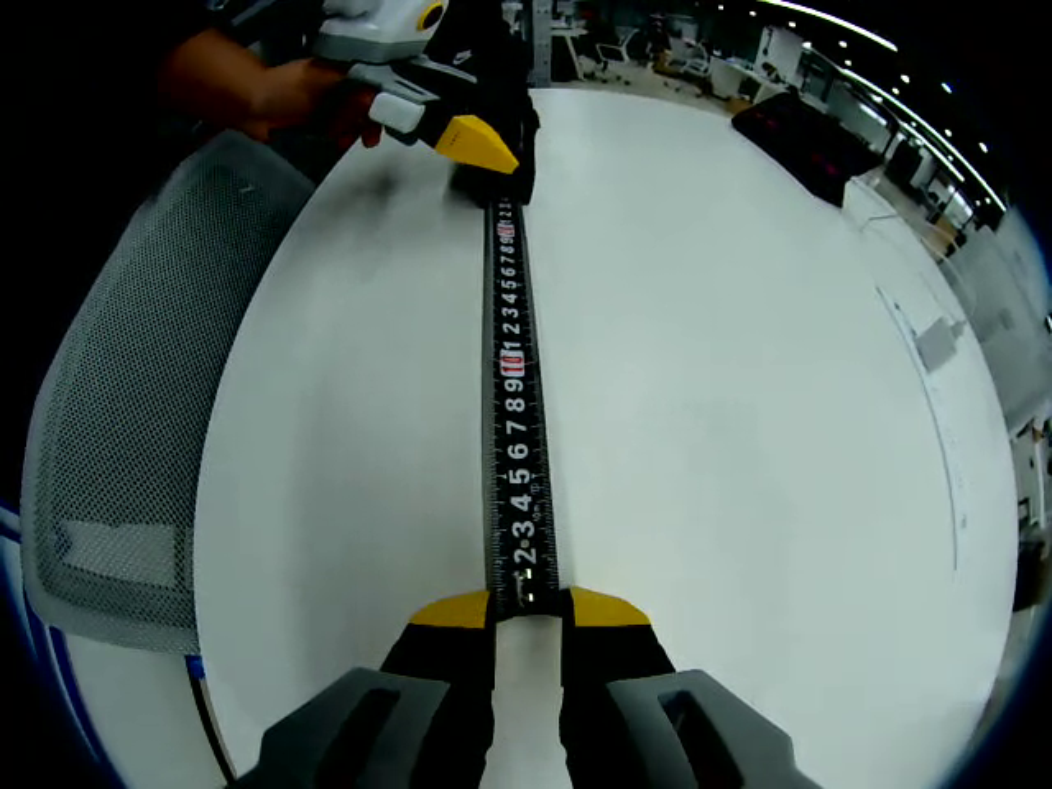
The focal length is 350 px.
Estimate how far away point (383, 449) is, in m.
0.150
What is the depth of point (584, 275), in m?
0.185
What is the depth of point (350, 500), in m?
0.141
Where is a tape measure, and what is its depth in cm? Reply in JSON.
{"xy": [520, 525], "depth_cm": 11.5}
